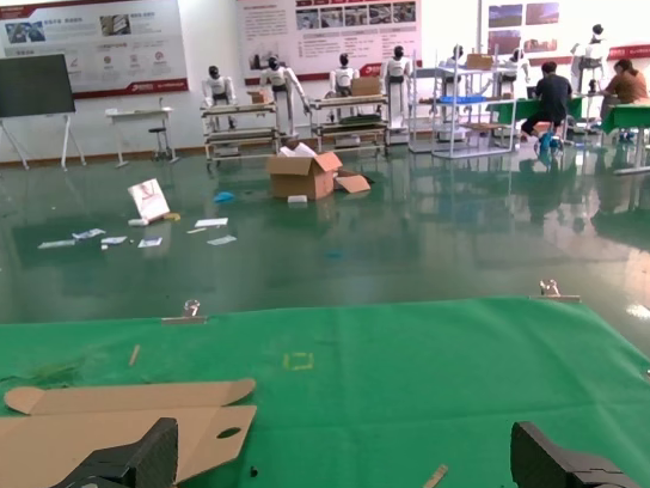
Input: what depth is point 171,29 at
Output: 6513 millimeters.
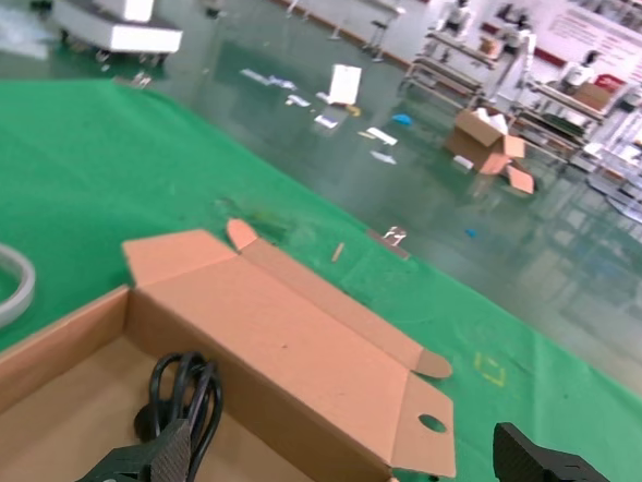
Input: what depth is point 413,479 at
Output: 351 millimeters.
